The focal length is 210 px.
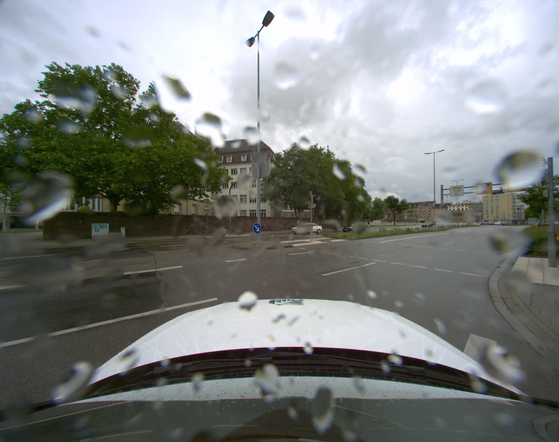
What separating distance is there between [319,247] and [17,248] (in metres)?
18.1

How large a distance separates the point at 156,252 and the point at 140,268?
10.4 ft

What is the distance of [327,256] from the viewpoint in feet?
28.9

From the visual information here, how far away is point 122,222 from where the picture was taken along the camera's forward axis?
20.2m

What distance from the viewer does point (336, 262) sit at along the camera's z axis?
7.58m

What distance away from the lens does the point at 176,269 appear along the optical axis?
6217mm

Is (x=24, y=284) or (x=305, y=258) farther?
(x=305, y=258)

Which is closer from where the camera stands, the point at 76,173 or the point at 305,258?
the point at 305,258

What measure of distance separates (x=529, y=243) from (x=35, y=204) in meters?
61.8

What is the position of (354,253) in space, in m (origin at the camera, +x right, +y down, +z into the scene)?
(3.26, 1.54, 9.59)

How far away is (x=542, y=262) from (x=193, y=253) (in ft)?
42.6

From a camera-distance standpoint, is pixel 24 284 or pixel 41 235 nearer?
pixel 24 284

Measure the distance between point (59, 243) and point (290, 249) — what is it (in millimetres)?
16950

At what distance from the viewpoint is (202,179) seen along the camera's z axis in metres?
20.7

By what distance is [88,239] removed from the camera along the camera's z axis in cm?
1785

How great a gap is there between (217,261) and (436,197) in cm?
3686

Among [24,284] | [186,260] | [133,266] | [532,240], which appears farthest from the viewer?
[532,240]

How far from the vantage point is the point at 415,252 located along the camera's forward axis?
1004cm

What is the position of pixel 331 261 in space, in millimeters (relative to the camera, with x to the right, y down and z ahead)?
(1772, 1506, 7655)

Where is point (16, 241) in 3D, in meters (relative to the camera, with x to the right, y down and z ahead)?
(-19.64, 1.59, 15.36)

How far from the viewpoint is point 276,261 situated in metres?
7.65

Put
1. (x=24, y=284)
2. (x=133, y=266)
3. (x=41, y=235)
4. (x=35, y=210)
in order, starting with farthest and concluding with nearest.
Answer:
1. (x=35, y=210)
2. (x=41, y=235)
3. (x=133, y=266)
4. (x=24, y=284)

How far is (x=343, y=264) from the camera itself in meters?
7.26
